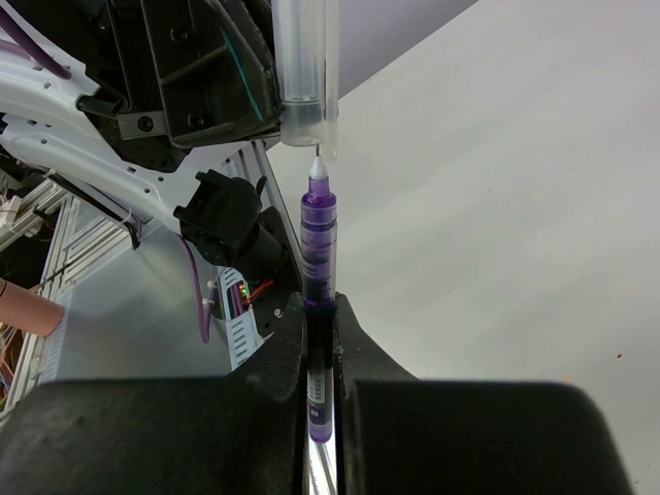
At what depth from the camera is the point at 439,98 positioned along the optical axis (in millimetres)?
553

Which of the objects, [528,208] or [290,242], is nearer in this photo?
[528,208]

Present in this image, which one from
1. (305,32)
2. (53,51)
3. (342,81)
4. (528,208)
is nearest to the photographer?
(305,32)

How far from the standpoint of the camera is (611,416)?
280mm

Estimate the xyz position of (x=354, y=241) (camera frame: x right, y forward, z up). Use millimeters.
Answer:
(32, 489, 8)

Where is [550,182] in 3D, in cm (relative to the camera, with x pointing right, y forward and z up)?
(22.3, 40.2, 6.7)

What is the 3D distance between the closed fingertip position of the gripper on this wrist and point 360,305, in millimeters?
292

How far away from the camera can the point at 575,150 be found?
16.01 inches

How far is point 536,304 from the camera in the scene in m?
0.345

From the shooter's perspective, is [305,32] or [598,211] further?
[598,211]

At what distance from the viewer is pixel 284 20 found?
8.6 cm

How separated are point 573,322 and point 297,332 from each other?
30.3cm

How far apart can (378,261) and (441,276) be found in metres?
0.077

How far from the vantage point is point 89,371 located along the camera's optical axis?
2.018ft

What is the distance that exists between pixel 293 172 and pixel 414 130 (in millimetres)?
195

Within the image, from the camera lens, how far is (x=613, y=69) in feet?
1.436

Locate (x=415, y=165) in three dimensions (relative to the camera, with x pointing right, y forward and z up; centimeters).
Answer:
(11.0, 50.8, 10.5)

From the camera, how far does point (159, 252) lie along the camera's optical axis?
27.65 inches

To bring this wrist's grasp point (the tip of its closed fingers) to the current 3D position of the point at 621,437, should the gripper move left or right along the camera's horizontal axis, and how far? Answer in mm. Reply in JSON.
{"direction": "right", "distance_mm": 202}

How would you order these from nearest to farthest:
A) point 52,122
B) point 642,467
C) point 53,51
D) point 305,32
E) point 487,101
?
1. point 305,32
2. point 642,467
3. point 53,51
4. point 52,122
5. point 487,101

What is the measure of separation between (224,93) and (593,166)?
0.391 metres

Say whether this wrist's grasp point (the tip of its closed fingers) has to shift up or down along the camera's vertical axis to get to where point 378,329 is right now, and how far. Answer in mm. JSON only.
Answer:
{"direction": "down", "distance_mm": 61}

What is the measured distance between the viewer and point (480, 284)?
1.250 ft

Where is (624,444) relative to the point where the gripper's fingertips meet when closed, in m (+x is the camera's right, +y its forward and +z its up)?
(0.202, 0.120, -0.112)

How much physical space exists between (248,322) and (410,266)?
0.701 feet

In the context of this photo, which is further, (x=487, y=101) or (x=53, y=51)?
(x=487, y=101)

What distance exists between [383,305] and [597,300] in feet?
0.621
